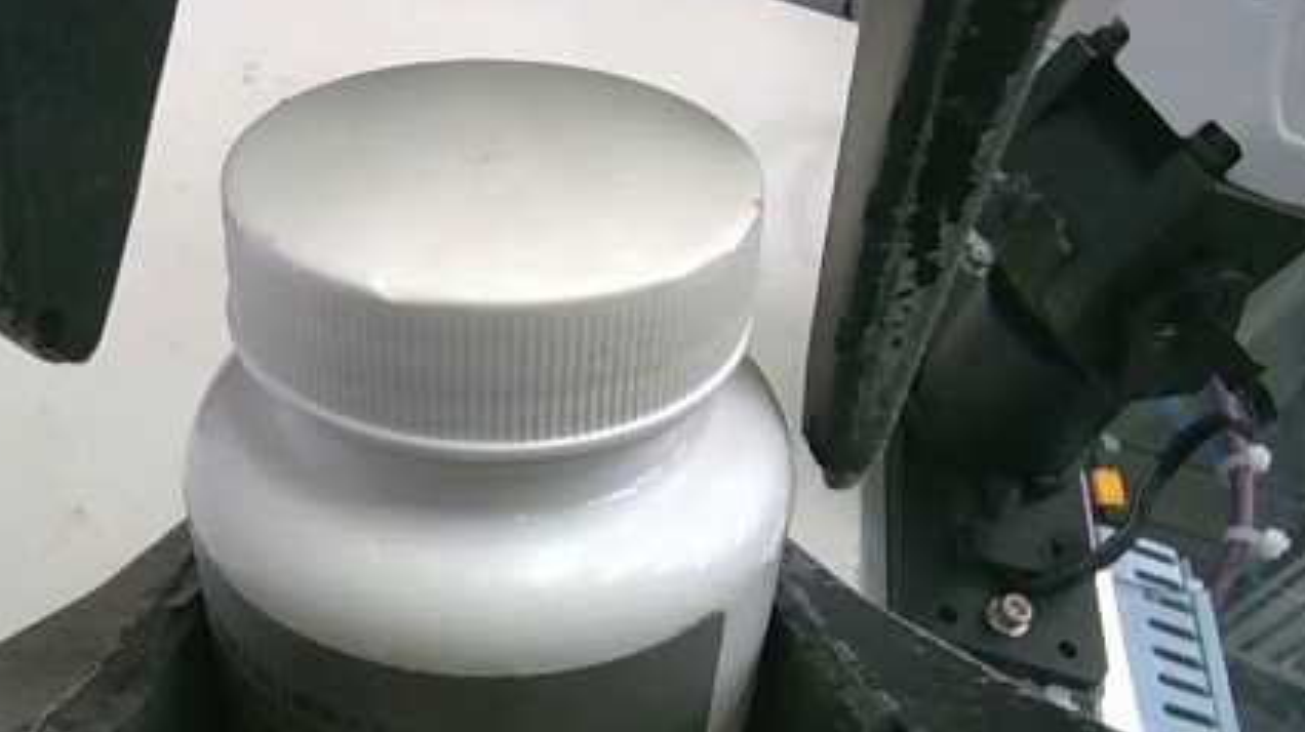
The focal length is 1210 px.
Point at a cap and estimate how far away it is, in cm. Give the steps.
Position in the image: (490, 229)
Endpoints: (226, 255), (755, 255)
Apparent size = 755 - 226 = 529 px
Physical size ≈ 3.5 cm
Distance = focal length · physical size / apparent size = 1210 · 3.5 / 529 = 8.0 cm
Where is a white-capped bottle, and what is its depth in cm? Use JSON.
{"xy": [490, 521], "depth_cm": 8.2}
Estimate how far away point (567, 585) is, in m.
0.08
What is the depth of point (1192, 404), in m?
0.43
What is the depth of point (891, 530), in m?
0.40
